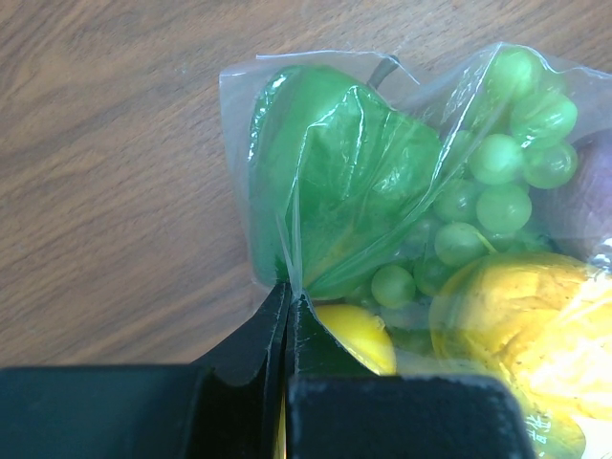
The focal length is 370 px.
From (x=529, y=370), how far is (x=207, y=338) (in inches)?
6.48

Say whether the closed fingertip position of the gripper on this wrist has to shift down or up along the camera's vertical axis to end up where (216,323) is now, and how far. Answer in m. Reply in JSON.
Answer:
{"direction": "down", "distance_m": 0.027}

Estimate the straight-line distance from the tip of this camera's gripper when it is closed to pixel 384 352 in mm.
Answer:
44

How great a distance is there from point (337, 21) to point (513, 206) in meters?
0.12

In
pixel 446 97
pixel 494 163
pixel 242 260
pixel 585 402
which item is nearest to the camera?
pixel 585 402

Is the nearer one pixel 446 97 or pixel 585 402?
pixel 585 402

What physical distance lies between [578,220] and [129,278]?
21.1 centimetres

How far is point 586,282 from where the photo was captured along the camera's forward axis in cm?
10.9

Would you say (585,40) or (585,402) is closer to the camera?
(585,402)

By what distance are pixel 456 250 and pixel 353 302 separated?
0.154ft

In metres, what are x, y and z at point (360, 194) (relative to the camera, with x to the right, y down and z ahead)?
(0.017, -0.013, 0.130)

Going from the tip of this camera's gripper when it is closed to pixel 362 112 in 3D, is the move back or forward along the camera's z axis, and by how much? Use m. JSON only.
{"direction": "back", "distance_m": 0.023}

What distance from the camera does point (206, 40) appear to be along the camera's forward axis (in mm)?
176

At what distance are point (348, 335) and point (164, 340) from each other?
11.9 centimetres

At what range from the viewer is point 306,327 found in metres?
0.10

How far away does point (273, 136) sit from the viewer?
13.4 cm

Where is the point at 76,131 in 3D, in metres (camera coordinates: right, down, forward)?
(-0.119, -0.051, 0.185)

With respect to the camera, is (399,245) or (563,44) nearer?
(399,245)

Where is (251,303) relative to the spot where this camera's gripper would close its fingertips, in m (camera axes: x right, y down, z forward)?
(-0.026, 0.015, 0.059)

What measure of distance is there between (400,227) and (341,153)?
0.04 metres

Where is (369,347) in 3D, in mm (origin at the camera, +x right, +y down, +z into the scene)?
(23, 46, 148)

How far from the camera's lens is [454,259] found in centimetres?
13.9

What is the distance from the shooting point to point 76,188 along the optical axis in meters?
0.19

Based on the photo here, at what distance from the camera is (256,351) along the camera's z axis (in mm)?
83

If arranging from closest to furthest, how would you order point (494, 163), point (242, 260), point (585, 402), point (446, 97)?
1. point (585, 402)
2. point (494, 163)
3. point (446, 97)
4. point (242, 260)

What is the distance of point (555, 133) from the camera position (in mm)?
138

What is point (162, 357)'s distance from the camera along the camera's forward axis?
8.48 inches
